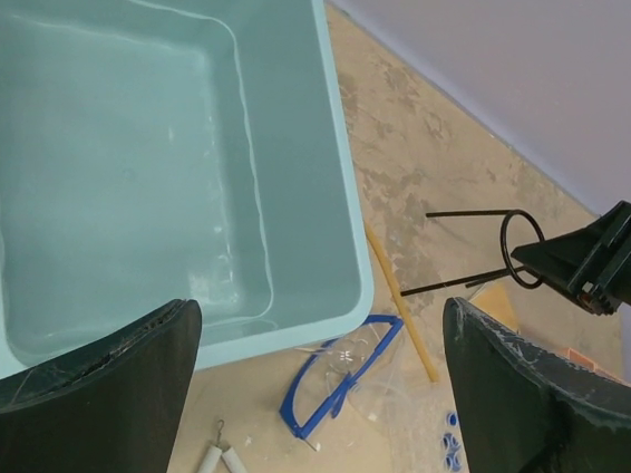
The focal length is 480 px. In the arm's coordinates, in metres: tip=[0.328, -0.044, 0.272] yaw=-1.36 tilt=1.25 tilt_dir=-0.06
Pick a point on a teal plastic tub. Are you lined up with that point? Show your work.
Teal plastic tub: pixel (158, 189)
Going straight down, the gripper lands at: (107, 354)
Error right in the picture ≈ 0.019 m
Error up in the picture ≈ 0.130 m
Picture right, in the arm's axes = (cos(yaw), sin(yaw)) = (cos(-1.36), sin(-1.36)) = (0.209, -0.978)
Picture up, in the arm's axes = (-sin(yaw), cos(yaw)) = (0.978, 0.209)
Move = error right * picture right + error up * picture up = 0.019 * (0.209, -0.978) + 0.130 * (0.978, 0.209) = (0.131, 0.009) m
Goal = tip + move = (0.328, -0.044) + (0.131, 0.009) = (0.459, -0.035) m
Length of the move = sqrt(0.131^2 + 0.009^2) = 0.131 m
Lined up (within 0.02 m)? 0.131 >= 0.02, so no
